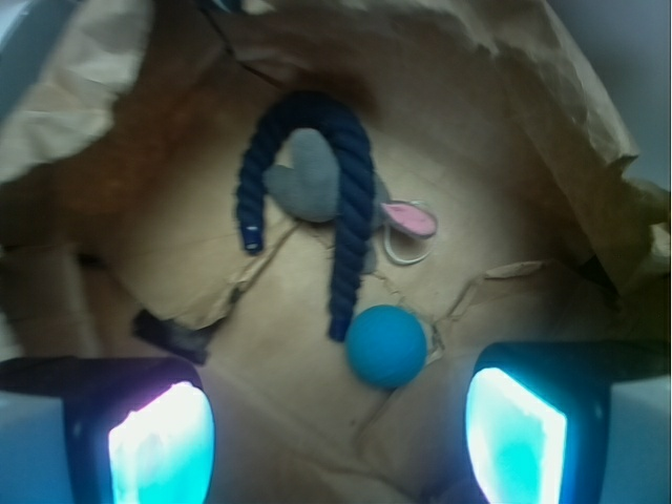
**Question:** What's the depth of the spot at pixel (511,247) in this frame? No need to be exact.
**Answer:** about 19 centimetres

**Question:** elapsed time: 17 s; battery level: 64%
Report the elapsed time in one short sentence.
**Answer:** The elapsed time is 17 s.

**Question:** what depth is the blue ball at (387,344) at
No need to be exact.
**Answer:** about 16 centimetres

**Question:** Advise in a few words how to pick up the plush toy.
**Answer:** Move the rope off, then grip gently.

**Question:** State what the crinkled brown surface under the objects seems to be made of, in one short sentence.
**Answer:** It seems to be made of brown paper.

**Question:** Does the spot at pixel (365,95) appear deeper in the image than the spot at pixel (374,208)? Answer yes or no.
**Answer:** yes

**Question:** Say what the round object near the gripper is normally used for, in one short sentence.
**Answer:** It is a ball, normally used for playing, such as throwing or rolling.

